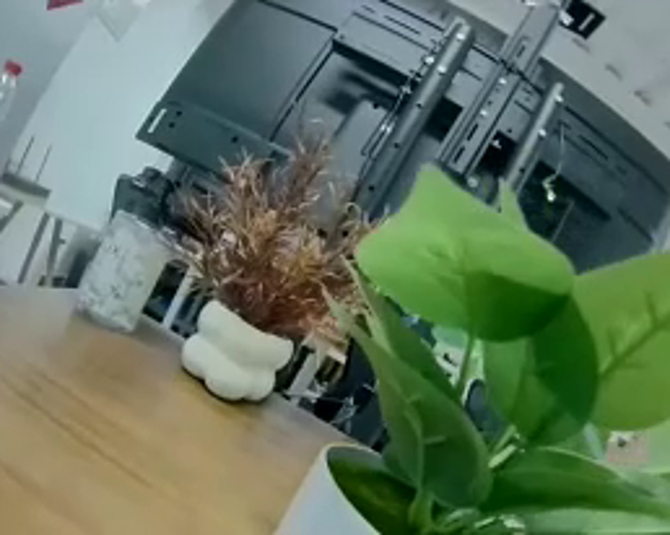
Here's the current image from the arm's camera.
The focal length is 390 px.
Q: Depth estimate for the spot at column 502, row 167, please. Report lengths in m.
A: About 0.798 meters.
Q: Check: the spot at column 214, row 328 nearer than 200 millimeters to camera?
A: no
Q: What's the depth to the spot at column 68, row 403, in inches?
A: Roughly 8.0 inches from the viewpoint.
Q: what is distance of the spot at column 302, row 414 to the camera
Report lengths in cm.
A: 47.7 centimeters.
